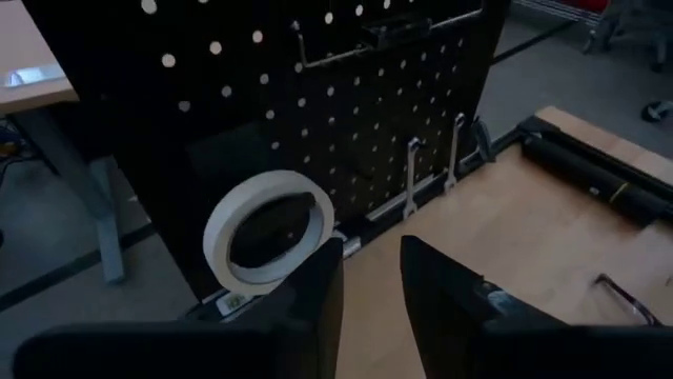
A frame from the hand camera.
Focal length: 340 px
distance between the spot at (487, 305) and the tape roll located at (268, 231) (cm): 19
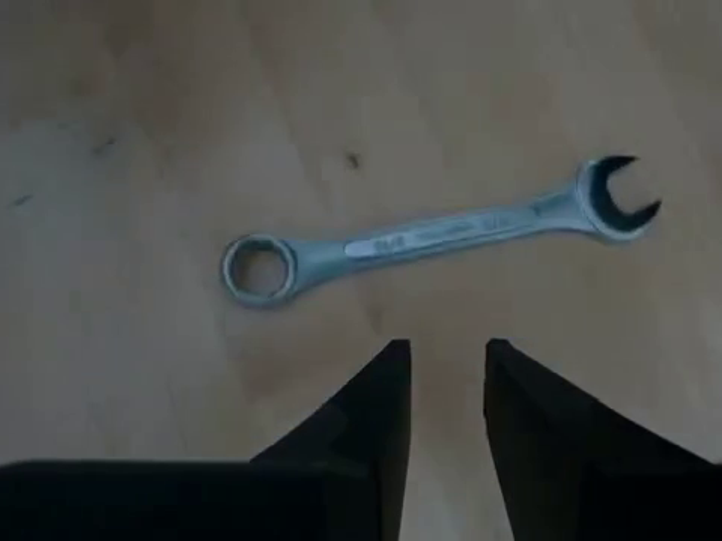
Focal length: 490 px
distance between the silver combination wrench located at (432, 238) and the pale wooden tabletop located at (94, 90) (cm): 11
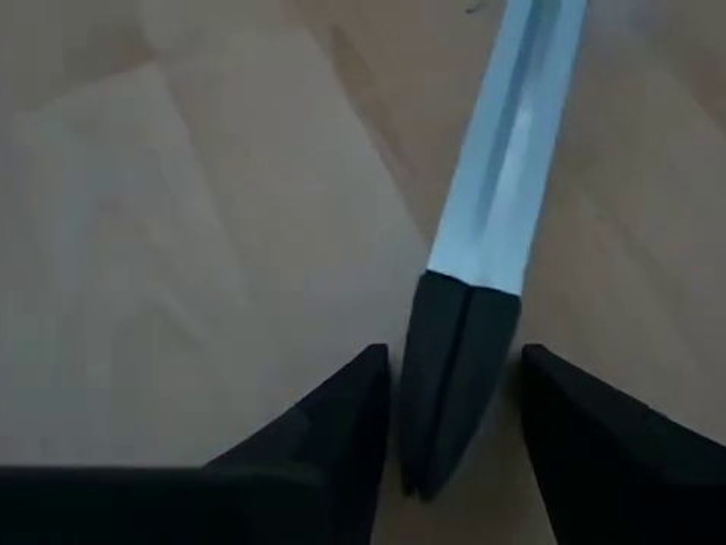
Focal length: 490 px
distance between the spot at (684, 56) and the black-ended silver spirit level located at (484, 227) (cm): 9
